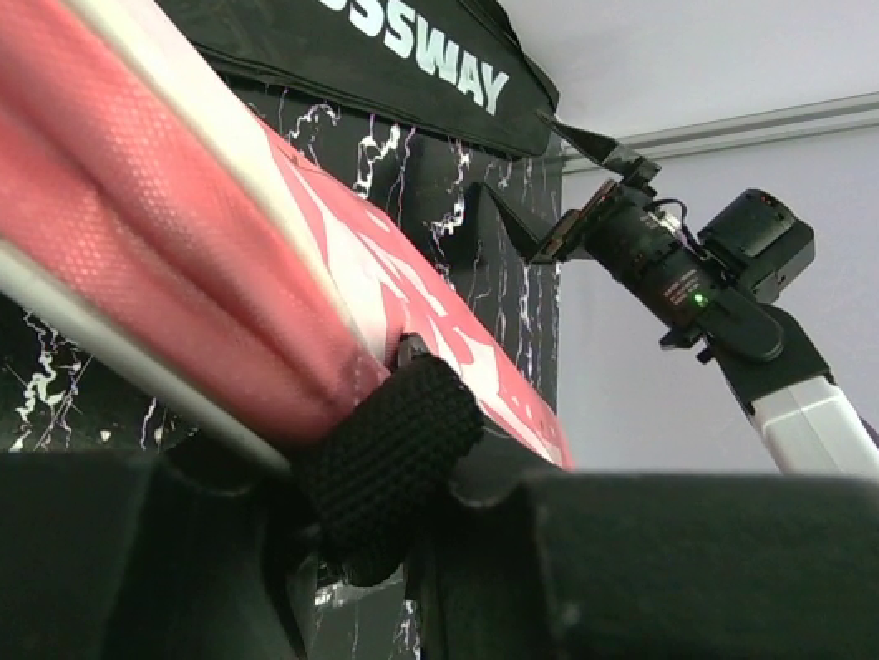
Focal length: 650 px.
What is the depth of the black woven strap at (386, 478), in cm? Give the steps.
True size ≈ 2.8 cm
Edges: (324, 535), (473, 401)
Apparent size = √((473 − 324)² + (535 − 401)²) = 200 px
Distance from the camera = focal length × true size ÷ apparent size = 650 × 2.8 ÷ 200 = 9.1 cm
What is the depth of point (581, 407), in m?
0.76
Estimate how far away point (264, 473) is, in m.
0.07
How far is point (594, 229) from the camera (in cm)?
52.7
